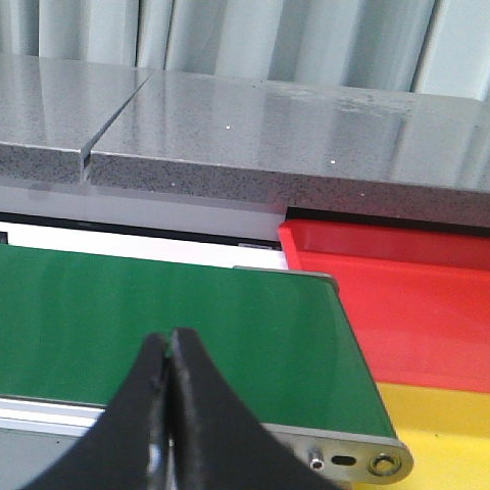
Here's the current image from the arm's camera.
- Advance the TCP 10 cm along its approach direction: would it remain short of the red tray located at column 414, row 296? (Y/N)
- Y
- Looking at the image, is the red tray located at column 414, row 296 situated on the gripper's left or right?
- Right
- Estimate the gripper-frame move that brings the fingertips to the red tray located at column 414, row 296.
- Right by 23.6 cm; down by 15.4 cm; forward by 32.8 cm
